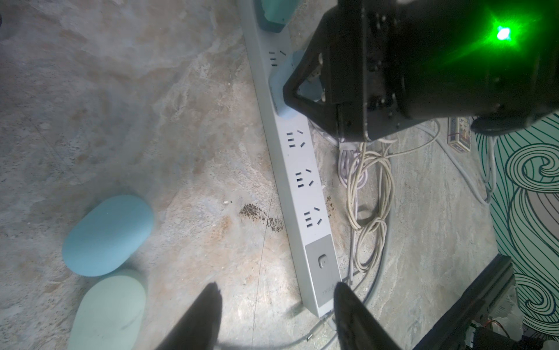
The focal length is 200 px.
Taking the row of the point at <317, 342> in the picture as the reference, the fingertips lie above it.
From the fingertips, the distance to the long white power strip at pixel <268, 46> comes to 221 mm.
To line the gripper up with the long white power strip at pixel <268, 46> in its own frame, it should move 7 mm left and 112 mm up.
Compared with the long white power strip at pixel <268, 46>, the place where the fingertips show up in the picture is lower.
